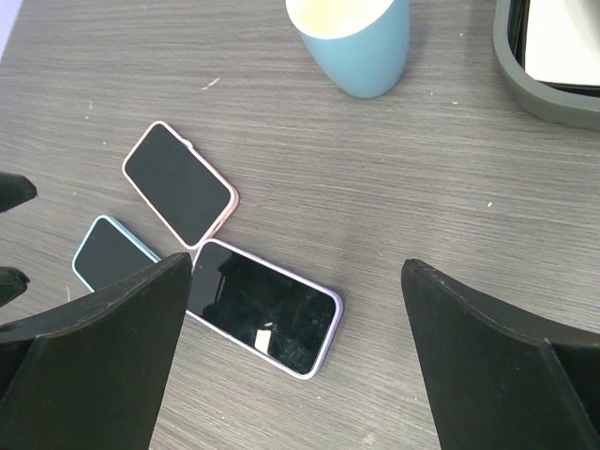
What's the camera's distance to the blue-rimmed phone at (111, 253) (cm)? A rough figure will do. Around 39 centimetres.
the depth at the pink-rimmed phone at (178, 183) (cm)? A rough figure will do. It's about 38 centimetres away.
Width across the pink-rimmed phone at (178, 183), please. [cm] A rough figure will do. Just about 8 centimetres.
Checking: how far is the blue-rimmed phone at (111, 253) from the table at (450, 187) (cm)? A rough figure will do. About 34 centimetres, straight-line.
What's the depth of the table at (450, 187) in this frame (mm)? Around 292 millimetres.
